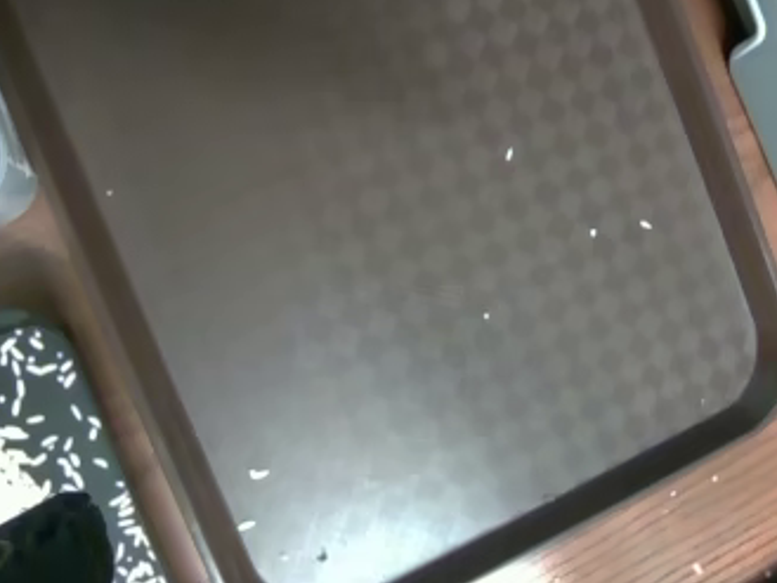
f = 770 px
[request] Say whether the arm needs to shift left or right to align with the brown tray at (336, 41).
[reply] The brown tray at (336, 41) lies to the gripper's left.
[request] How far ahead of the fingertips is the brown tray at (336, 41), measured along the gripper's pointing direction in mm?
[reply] The forward offset of the brown tray at (336, 41) from the gripper's fingertips along the gripper's pointing direction is 284 millimeters.
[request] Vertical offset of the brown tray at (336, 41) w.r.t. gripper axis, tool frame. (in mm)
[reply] To line the gripper up with the brown tray at (336, 41) in its own frame, it must move 8 millimeters up.
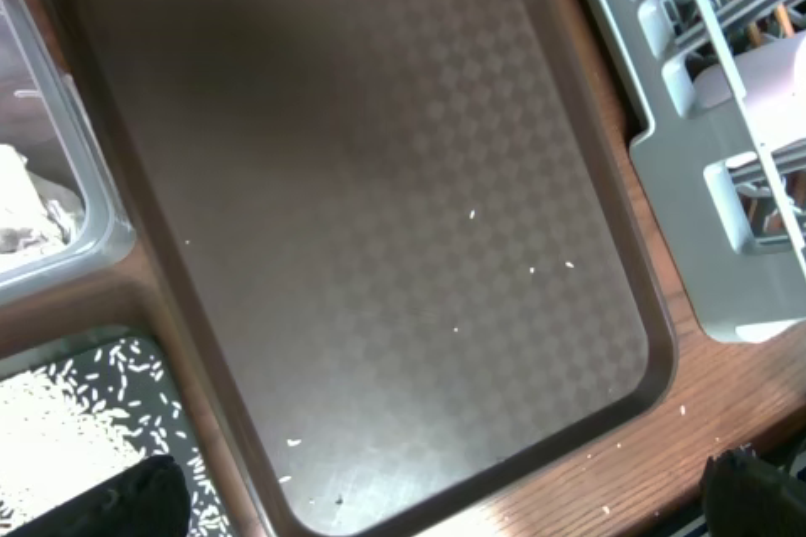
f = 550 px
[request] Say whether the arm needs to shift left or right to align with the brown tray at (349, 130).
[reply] The brown tray at (349, 130) lies to the gripper's left.
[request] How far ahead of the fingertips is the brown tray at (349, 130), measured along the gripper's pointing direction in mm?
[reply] The forward offset of the brown tray at (349, 130) from the gripper's fingertips along the gripper's pointing direction is 285 millimeters.
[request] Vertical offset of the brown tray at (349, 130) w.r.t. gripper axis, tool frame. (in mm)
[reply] To line the gripper up with the brown tray at (349, 130) in its own frame, it must move 10 millimeters up.
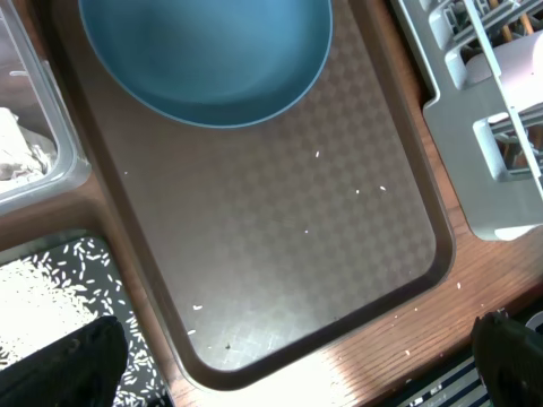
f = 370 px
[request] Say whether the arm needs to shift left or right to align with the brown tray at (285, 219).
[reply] The brown tray at (285, 219) lies to the gripper's left.
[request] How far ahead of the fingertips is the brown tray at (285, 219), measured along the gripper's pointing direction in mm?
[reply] The forward offset of the brown tray at (285, 219) from the gripper's fingertips along the gripper's pointing direction is 242 millimeters.
